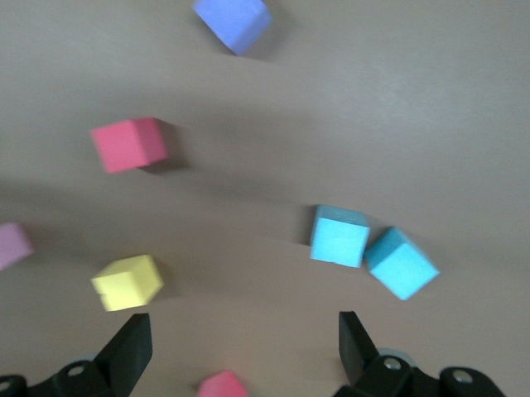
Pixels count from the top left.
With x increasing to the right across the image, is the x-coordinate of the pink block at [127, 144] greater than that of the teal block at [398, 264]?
no

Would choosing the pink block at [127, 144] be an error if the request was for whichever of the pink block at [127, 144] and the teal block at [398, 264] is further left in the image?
no

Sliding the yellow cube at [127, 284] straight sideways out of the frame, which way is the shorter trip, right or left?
left

